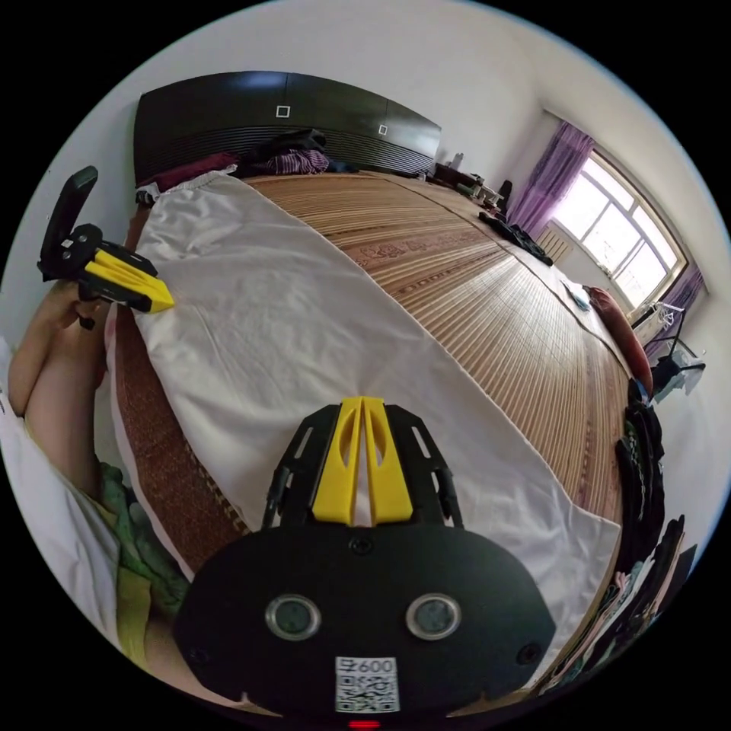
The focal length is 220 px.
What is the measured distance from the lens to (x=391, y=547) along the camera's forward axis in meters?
0.044

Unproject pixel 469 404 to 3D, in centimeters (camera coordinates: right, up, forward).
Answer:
(13.8, -3.7, 25.6)

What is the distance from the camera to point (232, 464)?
17.0 cm

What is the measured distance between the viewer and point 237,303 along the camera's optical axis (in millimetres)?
258

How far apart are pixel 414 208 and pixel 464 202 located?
1090 millimetres

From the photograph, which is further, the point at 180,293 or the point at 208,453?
the point at 180,293

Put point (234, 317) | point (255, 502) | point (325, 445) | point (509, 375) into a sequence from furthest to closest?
point (509, 375), point (234, 317), point (255, 502), point (325, 445)

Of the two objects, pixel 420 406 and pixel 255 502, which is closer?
pixel 255 502

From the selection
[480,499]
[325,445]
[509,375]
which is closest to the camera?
[325,445]

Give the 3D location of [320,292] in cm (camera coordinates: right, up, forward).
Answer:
(-5.9, 11.9, 29.4)

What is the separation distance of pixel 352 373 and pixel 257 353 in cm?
11.1

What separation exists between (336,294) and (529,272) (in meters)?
0.920

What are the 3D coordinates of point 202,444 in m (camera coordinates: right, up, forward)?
(-0.154, -0.066, 0.171)

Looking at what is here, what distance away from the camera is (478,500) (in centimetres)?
20.0

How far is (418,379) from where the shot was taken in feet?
0.853

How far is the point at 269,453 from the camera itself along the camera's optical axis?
18.5 cm

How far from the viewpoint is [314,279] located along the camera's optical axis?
0.991ft

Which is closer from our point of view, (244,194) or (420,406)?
(420,406)

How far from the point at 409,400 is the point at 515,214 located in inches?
202.69

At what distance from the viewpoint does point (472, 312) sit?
0.404m

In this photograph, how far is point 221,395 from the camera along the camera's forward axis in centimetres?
19.9

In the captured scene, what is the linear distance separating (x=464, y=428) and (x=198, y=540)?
31.1 centimetres

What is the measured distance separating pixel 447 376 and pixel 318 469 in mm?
235
